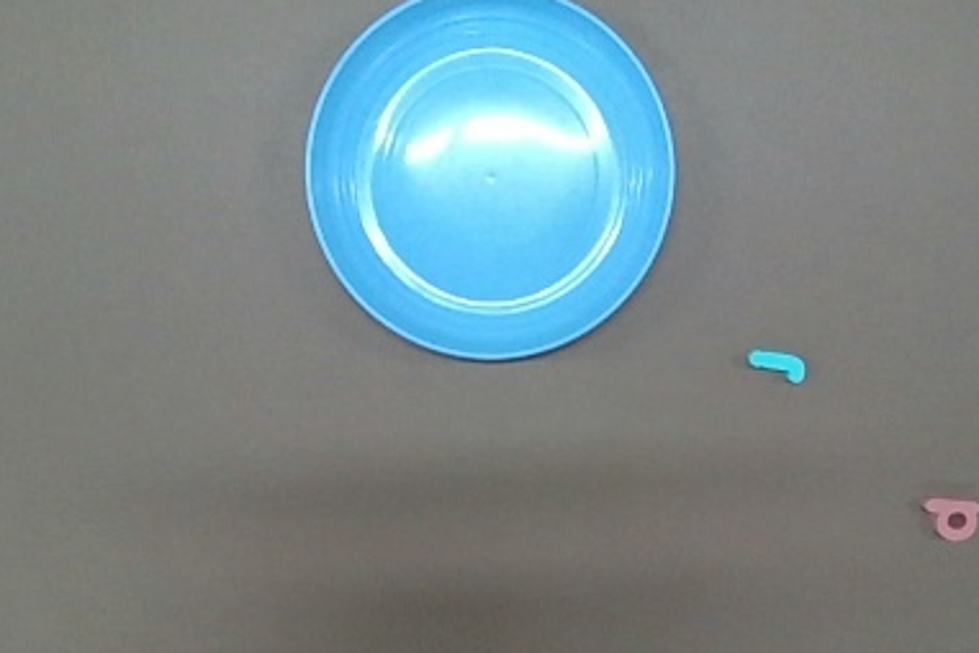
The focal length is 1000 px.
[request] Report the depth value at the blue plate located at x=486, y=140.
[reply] I'd say 54.9 centimetres.
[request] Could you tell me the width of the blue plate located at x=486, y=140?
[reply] Somewhere near 19.7 centimetres.
